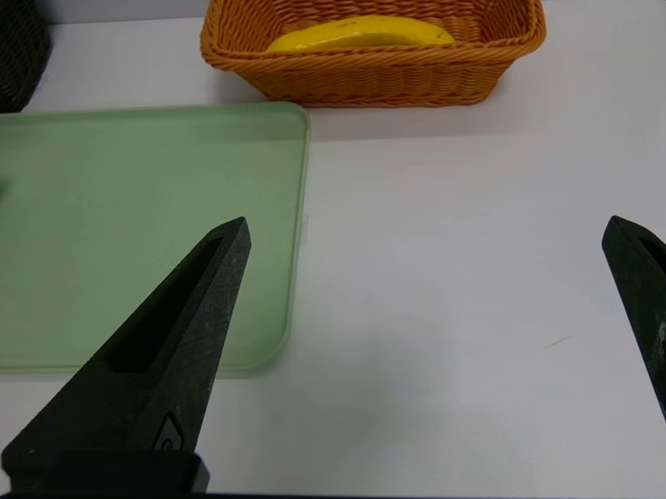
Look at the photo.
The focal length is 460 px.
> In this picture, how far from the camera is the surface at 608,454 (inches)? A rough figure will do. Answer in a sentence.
It's 11 inches away.
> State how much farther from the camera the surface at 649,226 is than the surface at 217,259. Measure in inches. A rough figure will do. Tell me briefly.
by 10 inches
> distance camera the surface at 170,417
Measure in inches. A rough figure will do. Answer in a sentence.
The depth is 3 inches.
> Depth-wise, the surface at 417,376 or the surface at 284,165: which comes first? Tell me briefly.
Closer: the surface at 417,376
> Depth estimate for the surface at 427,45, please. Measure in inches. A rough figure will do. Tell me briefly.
About 15 inches.
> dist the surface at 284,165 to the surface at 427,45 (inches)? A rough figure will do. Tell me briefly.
Close to 7 inches.
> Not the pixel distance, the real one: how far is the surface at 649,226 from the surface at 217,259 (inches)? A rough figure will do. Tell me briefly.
15 inches
